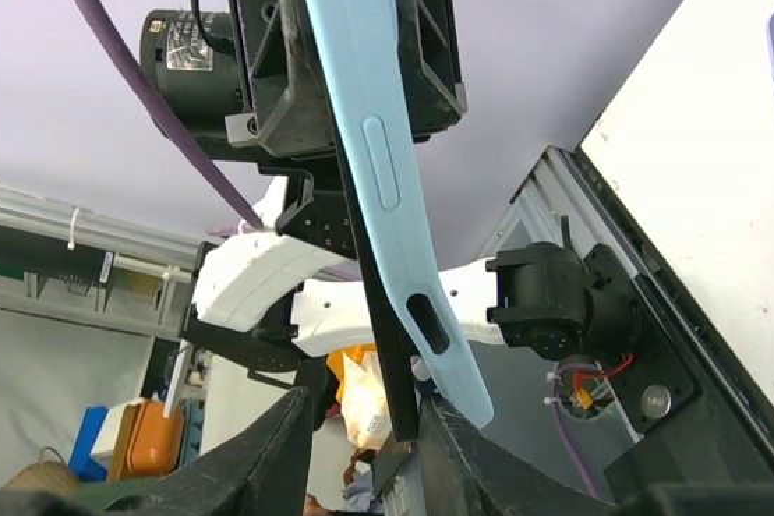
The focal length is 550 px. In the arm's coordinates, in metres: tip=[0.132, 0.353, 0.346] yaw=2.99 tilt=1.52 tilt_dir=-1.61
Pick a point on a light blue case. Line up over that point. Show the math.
Light blue case: pixel (357, 31)
Where the gripper would land: (392, 402)
Gap right in the image ≈ 0.082 m (measured in the arm's xy plane; from this camera angle, the point appears left of the landing spot)
Gap up in the image ≈ 0.018 m
Image right, in the arm's axes = (cos(yaw), sin(yaw)) = (cos(2.99), sin(2.99)) = (-0.989, 0.151)
Image up, in the arm's axes = (-sin(yaw), cos(yaw)) = (-0.151, -0.989)
Move = gap right × image right + gap up × image up = 0.082 × (-0.989, 0.151) + 0.018 × (-0.151, -0.989) = (-0.084, -0.005) m
Goal = tip + move = (0.132, 0.353) + (-0.084, -0.005) = (0.048, 0.348) m
Distance to move = √((-0.084)² + (-0.005)²) = 0.084 m
Lined up before moving (within 0.02 m)? 0.084 ≥ 0.02, so no
